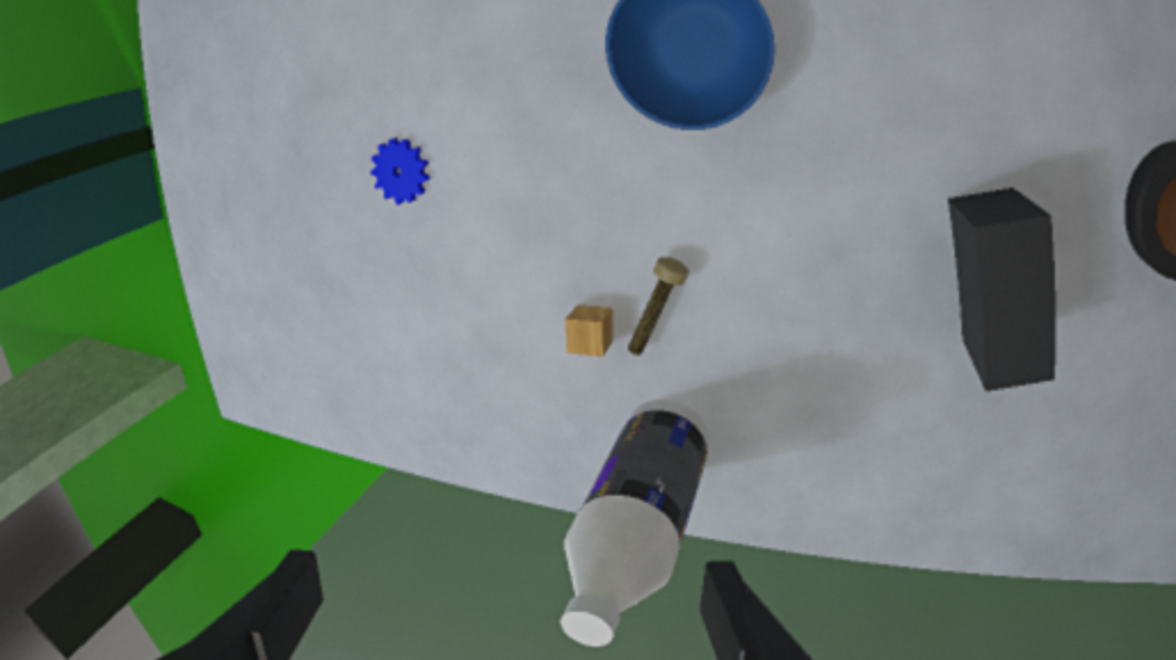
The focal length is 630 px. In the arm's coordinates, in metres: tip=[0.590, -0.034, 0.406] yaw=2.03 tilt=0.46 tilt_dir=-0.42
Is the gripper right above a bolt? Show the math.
Bolt: pixel (658, 300)
Spot straight below the gripper: (712, 222)
Gap right in the picture ≈ -0.029 m
Gap up in the picture ≈ -0.055 m
Picture right, in the arm's axes = (cos(yaw), sin(yaw)) = (cos(2.03), sin(2.03)) = (-0.443, 0.896)
Picture up, in the arm's axes = (-sin(yaw), cos(yaw)) = (-0.896, -0.443)
Move = gap right × picture right + gap up × picture up = -0.029 × (-0.443, 0.896) + (-0.055) × (-0.896, -0.443) = (0.062, -0.002) m
Goal = tip + move = (0.590, -0.034) + (0.062, -0.002) = (0.652, -0.036) m
Distance to move = √(0.062² + (-0.002)²) = 0.062 m
Lined up (within 0.02 m)? 0.062 ≥ 0.02, so no
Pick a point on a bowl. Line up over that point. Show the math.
Bowl: pixel (690, 46)
Spot straight below the gripper: (712, 222)
Gap right in the picture ≈ -0.023 m
Gap up in the picture ≈ 0.112 m
Picture right, in the arm's axes = (cos(yaw), sin(yaw)) = (cos(2.03), sin(2.03)) = (-0.443, 0.896)
Picture up, in the arm's axes = (-sin(yaw), cos(yaw)) = (-0.896, -0.443)
Move = gap right × picture right + gap up × picture up = -0.023 × (-0.443, 0.896) + 0.112 × (-0.896, -0.443) = (-0.090, -0.070) m
Goal = tip + move = (0.590, -0.034) + (-0.090, -0.070) = (0.500, -0.104) m
Distance to move = √((-0.090)² + (-0.070)²) = 0.114 m
Lined up to begin with (within 0.02 m)? 0.114 ≥ 0.02, so no
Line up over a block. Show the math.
Block: pixel (1005, 286)
Spot straight below the gripper: (712, 222)
Gap right in the picture ≈ 0.176 m
Gap up in the picture ≈ 0.015 m, ignoring height (the point only appears below the landing spot because of the viewpoint)
Picture right, in the arm's axes = (cos(yaw), sin(yaw)) = (cos(2.03), sin(2.03)) = (-0.443, 0.896)
Picture up, in the arm's axes = (-sin(yaw), cos(yaw)) = (-0.896, -0.443)
Move = gap right × picture right + gap up × picture up = 0.176 × (-0.443, 0.896) + 0.015 × (-0.896, -0.443) = (-0.091, 0.151) m
Goal = tip + move = (0.590, -0.034) + (-0.091, 0.151) = (0.499, 0.117) m
Distance to move = √((-0.091)² + 0.151²) = 0.176 m
Lined up to begin with (within 0.02 m)? 0.176 ≥ 0.02, so no
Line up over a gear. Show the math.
Gear: pixel (407, 167)
Spot straight below the gripper: (712, 222)
Gap right in the picture ≈ -0.228 m
Gap up in the picture ≈ 0.017 m
Picture right, in the arm's axes = (cos(yaw), sin(yaw)) = (cos(2.03), sin(2.03)) = (-0.443, 0.896)
Picture up, in the arm's axes = (-sin(yaw), cos(yaw)) = (-0.896, -0.443)
Move = gap right × picture right + gap up × picture up = -0.228 × (-0.443, 0.896) + 0.017 × (-0.896, -0.443) = (0.086, -0.212) m
Goal = tip + move = (0.590, -0.034) + (0.086, -0.212) = (0.676, -0.246) m
Distance to move = √(0.086² + (-0.212)²) = 0.229 m
Lined up to begin with (within 0.02 m)? 0.229 ≥ 0.02, so no
